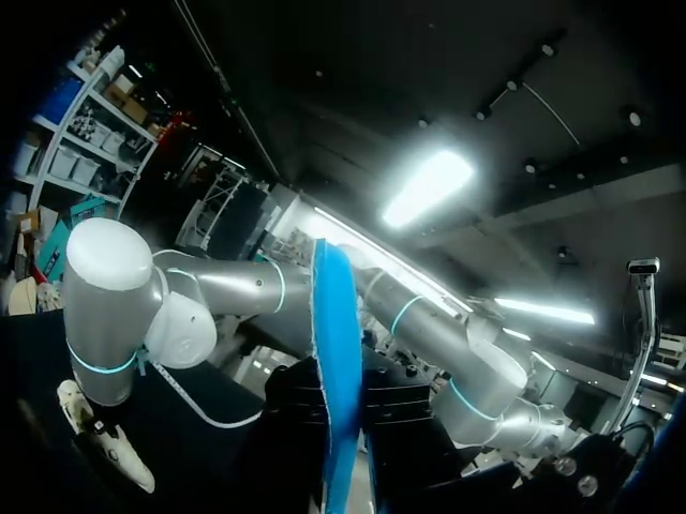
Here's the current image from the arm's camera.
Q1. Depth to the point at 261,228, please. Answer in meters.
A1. 2.126 meters

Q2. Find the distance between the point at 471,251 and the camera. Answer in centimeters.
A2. 298.9 centimeters

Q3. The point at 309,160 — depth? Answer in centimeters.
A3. 330.2 centimeters

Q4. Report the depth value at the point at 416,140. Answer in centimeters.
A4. 195.5 centimeters

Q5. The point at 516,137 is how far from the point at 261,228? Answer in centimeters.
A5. 243.6 centimeters

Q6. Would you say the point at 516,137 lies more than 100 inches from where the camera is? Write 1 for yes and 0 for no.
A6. 0

